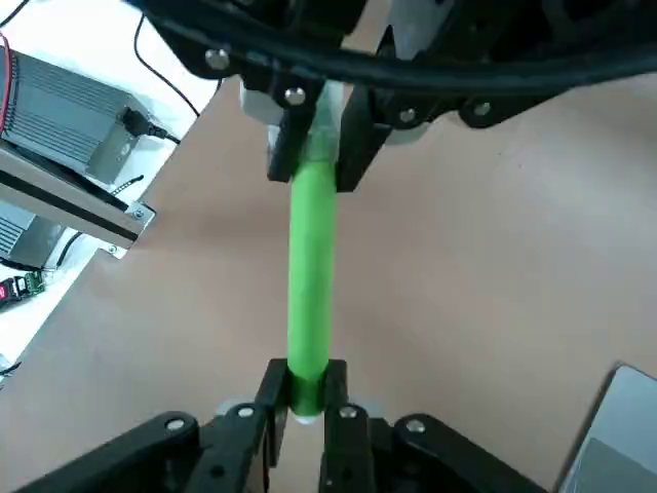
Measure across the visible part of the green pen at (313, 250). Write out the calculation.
Real size ≈ 1.4 cm
Edge pixels: (289, 249), (333, 251)
Size in pixels = sqrt((333 - 289)^2 + (251 - 249)^2) = 44 px
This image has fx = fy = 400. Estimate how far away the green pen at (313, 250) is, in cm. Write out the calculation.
Depth = focal length * real size / size in pixels = 400 * 1.4 / 44 = 12.7 cm
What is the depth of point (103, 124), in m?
0.52
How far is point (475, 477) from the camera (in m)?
0.08
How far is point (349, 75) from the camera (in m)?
0.07
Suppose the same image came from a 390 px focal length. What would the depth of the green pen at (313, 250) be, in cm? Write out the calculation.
Depth = focal length * real size / size in pixels = 390 * 1.4 / 44 = 12.4 cm
